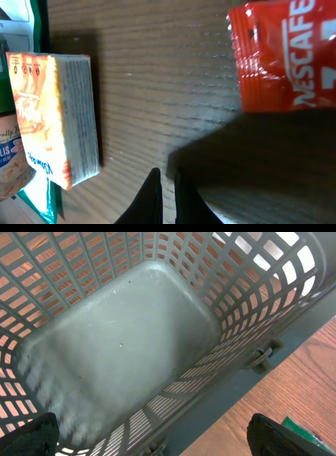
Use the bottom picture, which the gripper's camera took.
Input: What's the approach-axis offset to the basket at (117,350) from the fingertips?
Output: 28.8 centimetres
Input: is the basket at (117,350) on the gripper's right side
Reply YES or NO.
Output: NO
